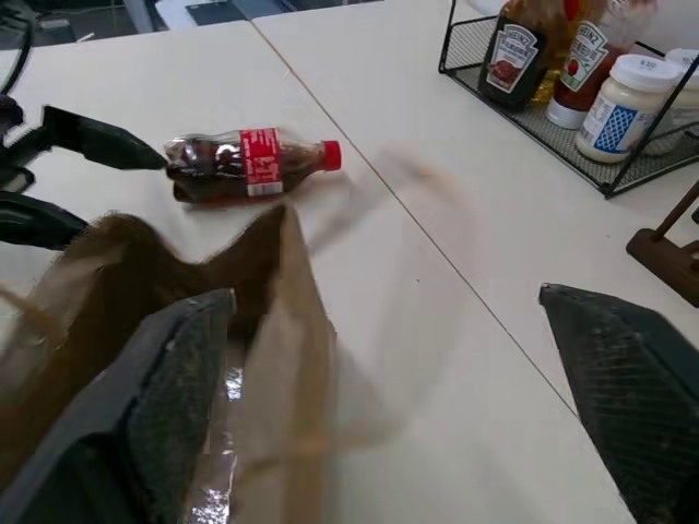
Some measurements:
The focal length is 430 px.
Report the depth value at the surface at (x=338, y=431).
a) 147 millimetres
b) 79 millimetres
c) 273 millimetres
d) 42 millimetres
c)
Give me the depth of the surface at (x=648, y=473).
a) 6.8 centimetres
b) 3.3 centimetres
a)
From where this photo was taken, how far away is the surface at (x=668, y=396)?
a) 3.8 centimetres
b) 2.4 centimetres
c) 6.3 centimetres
c)
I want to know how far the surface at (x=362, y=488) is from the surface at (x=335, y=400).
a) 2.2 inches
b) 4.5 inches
a)
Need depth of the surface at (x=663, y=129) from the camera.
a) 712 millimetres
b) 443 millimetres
b)
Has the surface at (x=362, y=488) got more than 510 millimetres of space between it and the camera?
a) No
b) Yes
a)
